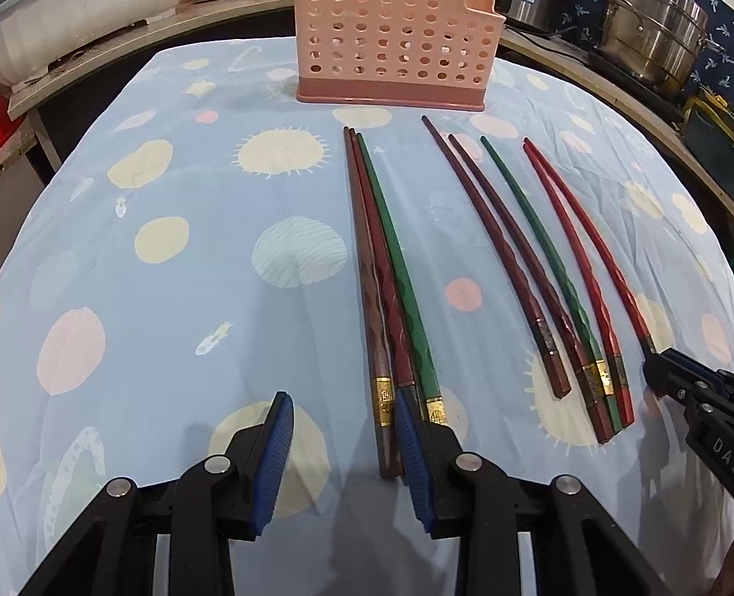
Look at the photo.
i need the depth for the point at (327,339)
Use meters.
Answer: That's 0.146 meters.
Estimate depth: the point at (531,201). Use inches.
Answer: Approximately 8.7 inches.
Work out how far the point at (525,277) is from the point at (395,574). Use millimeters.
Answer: It comes to 157 millimeters.
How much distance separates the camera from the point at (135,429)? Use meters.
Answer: Around 0.109 meters.
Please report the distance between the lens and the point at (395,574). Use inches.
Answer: Somewhere near 3.7 inches.
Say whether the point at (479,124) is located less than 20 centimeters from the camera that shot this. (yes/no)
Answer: no
